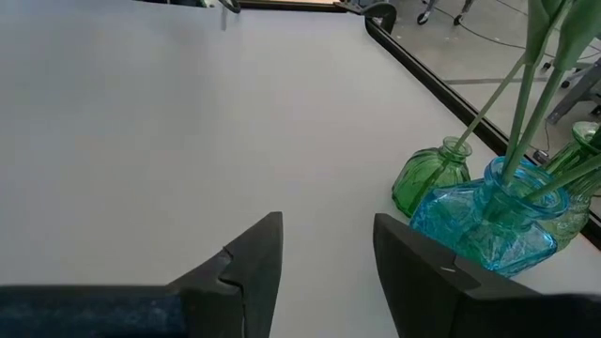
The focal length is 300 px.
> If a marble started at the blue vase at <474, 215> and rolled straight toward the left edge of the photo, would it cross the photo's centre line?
Yes
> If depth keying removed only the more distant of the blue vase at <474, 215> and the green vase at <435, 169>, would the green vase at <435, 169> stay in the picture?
No
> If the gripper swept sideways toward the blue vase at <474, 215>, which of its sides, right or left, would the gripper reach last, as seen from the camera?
Right
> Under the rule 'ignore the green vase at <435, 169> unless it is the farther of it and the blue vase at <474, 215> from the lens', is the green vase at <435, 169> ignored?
No
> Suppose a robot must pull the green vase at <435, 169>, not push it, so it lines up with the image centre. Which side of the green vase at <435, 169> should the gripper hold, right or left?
Left
